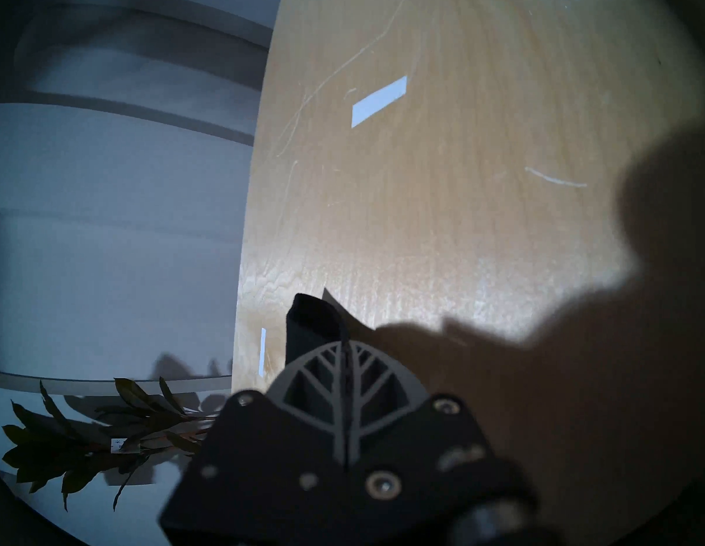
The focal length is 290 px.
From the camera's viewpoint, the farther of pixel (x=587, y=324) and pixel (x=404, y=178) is pixel (x=404, y=178).
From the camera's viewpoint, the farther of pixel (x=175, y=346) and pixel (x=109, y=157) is pixel (x=175, y=346).
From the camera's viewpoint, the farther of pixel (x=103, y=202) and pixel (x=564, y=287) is pixel (x=103, y=202).
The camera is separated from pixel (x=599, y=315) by 6.5cm.
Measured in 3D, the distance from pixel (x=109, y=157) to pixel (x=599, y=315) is 162.9cm.
